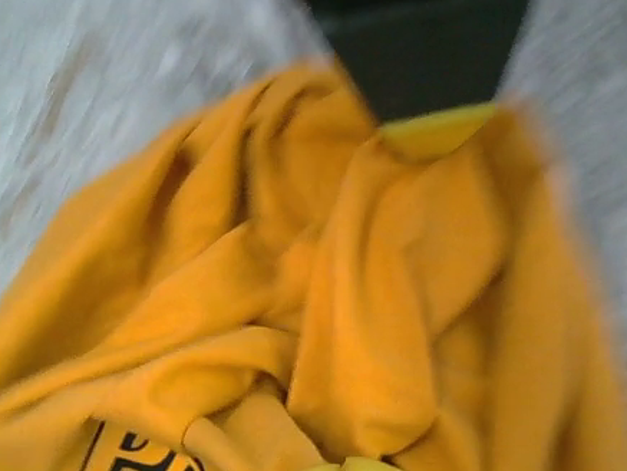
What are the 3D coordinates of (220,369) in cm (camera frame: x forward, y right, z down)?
(18.1, -3.0, 4.4)

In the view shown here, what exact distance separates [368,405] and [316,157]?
0.345ft

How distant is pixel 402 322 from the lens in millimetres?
174

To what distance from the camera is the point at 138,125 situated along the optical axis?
0.273 m

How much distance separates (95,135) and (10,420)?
0.138 m

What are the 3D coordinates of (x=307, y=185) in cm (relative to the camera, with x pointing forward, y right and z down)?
(22.5, -0.2, -1.9)

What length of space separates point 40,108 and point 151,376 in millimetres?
157

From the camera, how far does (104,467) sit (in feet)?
0.576

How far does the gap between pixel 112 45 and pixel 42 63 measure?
35 millimetres

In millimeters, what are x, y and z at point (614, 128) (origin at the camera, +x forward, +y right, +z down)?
(352, 191, -68)

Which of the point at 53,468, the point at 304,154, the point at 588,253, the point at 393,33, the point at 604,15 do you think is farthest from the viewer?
the point at 604,15

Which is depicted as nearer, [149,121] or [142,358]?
[142,358]

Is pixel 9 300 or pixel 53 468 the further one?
pixel 9 300

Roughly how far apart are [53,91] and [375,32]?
186mm

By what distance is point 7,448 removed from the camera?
6.65 inches

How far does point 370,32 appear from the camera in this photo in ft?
0.486

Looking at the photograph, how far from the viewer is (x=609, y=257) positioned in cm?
29.8

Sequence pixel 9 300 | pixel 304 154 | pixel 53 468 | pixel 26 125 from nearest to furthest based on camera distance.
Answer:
pixel 53 468
pixel 9 300
pixel 304 154
pixel 26 125

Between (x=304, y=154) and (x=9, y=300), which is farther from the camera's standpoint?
(x=304, y=154)

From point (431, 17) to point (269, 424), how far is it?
12.6 cm

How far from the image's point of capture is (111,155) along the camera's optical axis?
10.28 inches

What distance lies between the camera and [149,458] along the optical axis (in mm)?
177

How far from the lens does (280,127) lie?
0.234m
